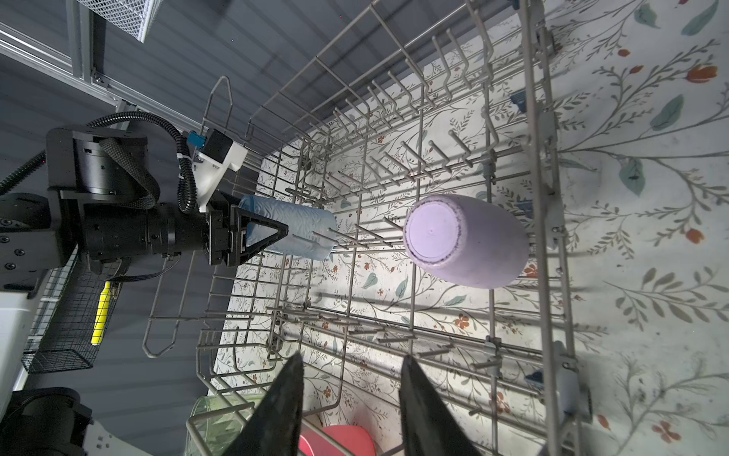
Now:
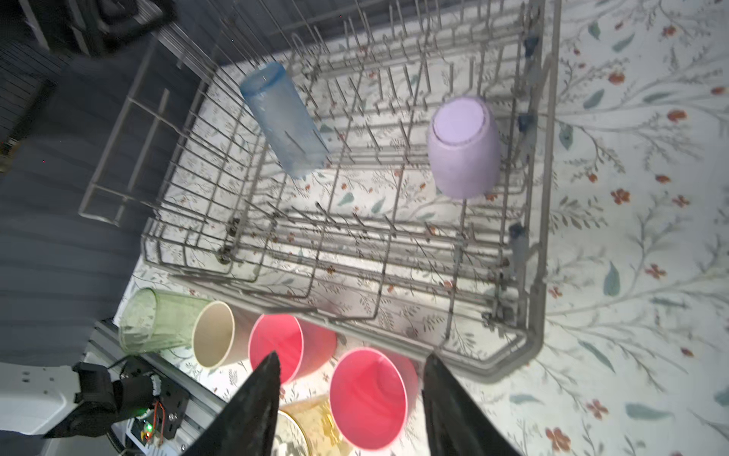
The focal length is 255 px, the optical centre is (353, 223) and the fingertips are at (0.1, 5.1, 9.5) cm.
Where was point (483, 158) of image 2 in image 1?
[475, 268]
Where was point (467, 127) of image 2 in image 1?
[442, 239]
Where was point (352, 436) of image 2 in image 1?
out of view
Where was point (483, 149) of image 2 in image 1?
[469, 262]
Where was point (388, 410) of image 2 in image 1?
out of view
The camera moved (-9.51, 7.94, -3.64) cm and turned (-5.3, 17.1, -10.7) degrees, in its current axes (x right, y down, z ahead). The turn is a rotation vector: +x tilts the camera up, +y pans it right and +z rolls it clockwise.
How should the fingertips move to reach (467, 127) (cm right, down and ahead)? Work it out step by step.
Match in image 1: (442, 239)
Lens distortion: small
Corrected for the turn = (442, 239) rotated by (5.3, -17.1, 10.7) degrees = (361, 224)
Parallax in x = 361 - 467 = -106 px
Pixels from centre = 361 - 353 = 8 px
Depth = (focal length * move right - pixels from centre * move ahead) / parallax = (255 * (-9.51) - 8 * (-3.64)) / (-106) = (-2425.05 - (-29.12)) / (-106) = -2395.93 / (-106) = 22.6 cm
Right of the camera ~ 10.2 cm
Down from the camera ~ -8.0 cm
Offset = (right, down, depth) - fingertips = (10.2, -8.0, 22.6) - (0.1, 5.1, 9.5) = (10.1, -13.1, 13.1) cm
Between the fingers? no
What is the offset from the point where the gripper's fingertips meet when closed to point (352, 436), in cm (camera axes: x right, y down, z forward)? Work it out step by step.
Match in image 1: out of view, so can't triangulate
Depth ~ 23.8 cm
Right of the camera ~ 0.0 cm
Down from the camera ~ 18.5 cm
Offset = (right, down, depth) - fingertips = (0.0, 18.5, 23.8) - (0.1, 5.1, 9.5) = (-0.1, 13.4, 14.3) cm
Between the fingers? no
